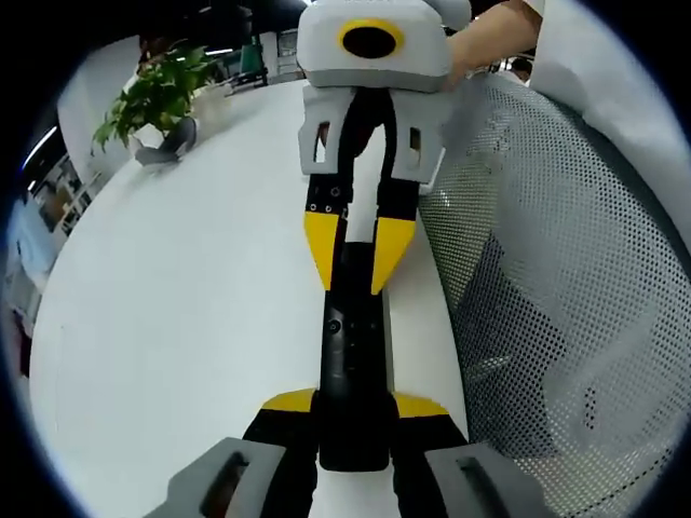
Input: Estimate the true distance between pixel x=258, y=128 and pixel x=248, y=417. I need it in centimetres.
Output: 50.8cm.
Input: i need the depth for pixel x=258, y=128
I need it in centimetres.
Output: 38.2cm.
Input: Range to pixel x=248, y=417 in centimetres?
Output: 11.7cm.
Input: Give me the direct distance from pixel x=219, y=205 to pixel x=416, y=104. I need it in centimetres.
Output: 24.1cm.
Input: Estimate the distance from the camera to pixel x=416, y=104. I need it in centimetres.
Output: 9.8cm.
Input: i need the depth for pixel x=219, y=205
I need it in centimetres.
Output: 23.2cm.
